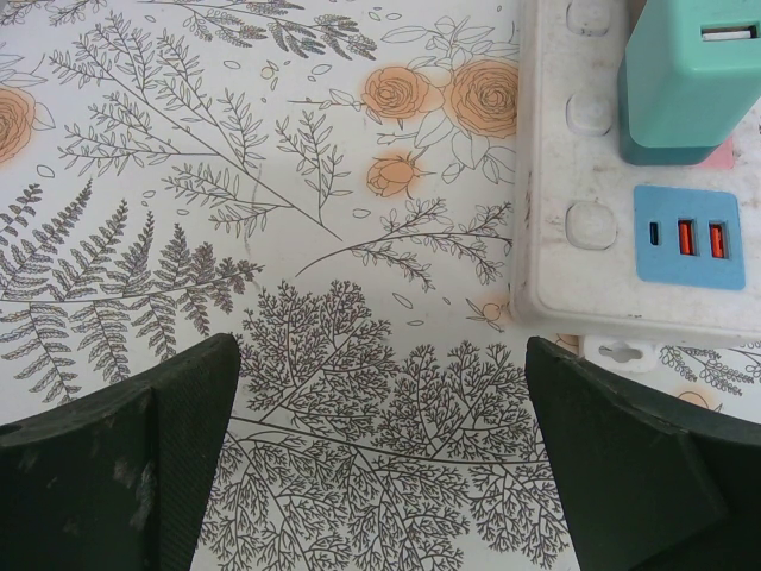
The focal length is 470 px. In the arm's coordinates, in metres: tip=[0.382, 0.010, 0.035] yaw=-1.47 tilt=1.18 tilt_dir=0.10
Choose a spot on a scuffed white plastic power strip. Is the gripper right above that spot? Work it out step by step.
Scuffed white plastic power strip: at (583, 280)
Going straight down, the gripper lands at: (380, 357)
Gap right in the image ≈ 0.064 m
Gap up in the image ≈ 0.020 m
Image right, in the arm's axes = (cos(yaw), sin(yaw)) = (cos(-1.47), sin(-1.47)) = (0.101, -0.995)
Image up, in the arm's axes = (-sin(yaw), cos(yaw)) = (0.995, 0.101)
Move = gap right × image right + gap up × image up = 0.064 × (0.101, -0.995) + 0.020 × (0.995, 0.101) = (0.026, -0.062) m
Goal = tip + move = (0.382, 0.010) + (0.026, -0.062) = (0.408, -0.052) m
Length of the move = √(0.026² + (-0.062)²) = 0.067 m
Lined up (within 0.02 m)? 0.067 ≥ 0.02, so no
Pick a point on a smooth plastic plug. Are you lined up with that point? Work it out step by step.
Smooth plastic plug: at (696, 73)
Going straight down, the gripper lands at: (380, 357)
Gap right in the image ≈ 0.079 m
Gap up in the image ≈ 0.058 m
Image right, in the arm's axes = (cos(yaw), sin(yaw)) = (cos(-1.47), sin(-1.47)) = (0.101, -0.995)
Image up, in the arm's axes = (-sin(yaw), cos(yaw)) = (0.995, 0.101)
Move = gap right × image right + gap up × image up = 0.079 × (0.101, -0.995) + 0.058 × (0.995, 0.101) = (0.066, -0.073) m
Goal = tip + move = (0.382, 0.010) + (0.066, -0.073) = (0.448, -0.063) m
Length of the move = √(0.066² + (-0.073)²) = 0.098 m
Lined up (within 0.02 m)? 0.098 ≥ 0.02, so no
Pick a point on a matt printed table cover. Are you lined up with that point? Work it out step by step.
Matt printed table cover: at (345, 167)
Going straight down, the gripper lands at: (380, 357)
Gap right in the image ≈ -0.014 m
Gap up in the image ≈ 0.078 m
Image right, in the arm's axes = (cos(yaw), sin(yaw)) = (cos(-1.47), sin(-1.47)) = (0.101, -0.995)
Image up, in the arm's axes = (-sin(yaw), cos(yaw)) = (0.995, 0.101)
Move = gap right × image right + gap up × image up = -0.014 × (0.101, -0.995) + 0.078 × (0.995, 0.101) = (0.076, 0.022) m
Goal = tip + move = (0.382, 0.010) + (0.076, 0.022) = (0.458, 0.032) m
Length of the move = √(0.076² + 0.022²) = 0.079 m
Lined up (within 0.02 m)? 0.079 ≥ 0.02, so no
